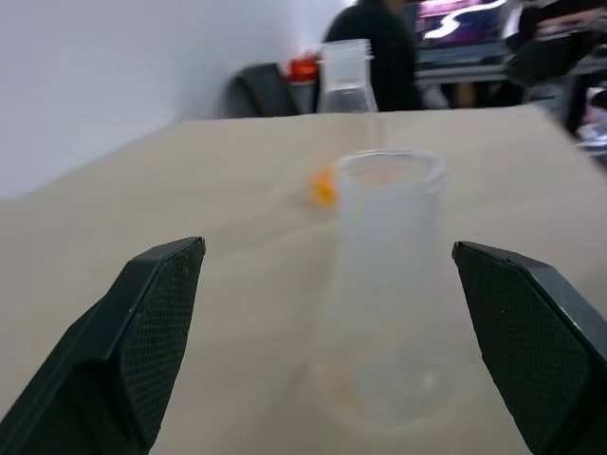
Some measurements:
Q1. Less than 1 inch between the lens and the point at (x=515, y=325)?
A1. No.

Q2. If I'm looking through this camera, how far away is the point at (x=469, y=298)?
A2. Around 3.7 inches.

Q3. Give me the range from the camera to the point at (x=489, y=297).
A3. Around 3.3 inches.

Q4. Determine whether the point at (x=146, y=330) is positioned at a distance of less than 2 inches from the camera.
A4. No.

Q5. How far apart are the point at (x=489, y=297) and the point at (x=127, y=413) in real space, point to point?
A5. Around 3.0 inches.

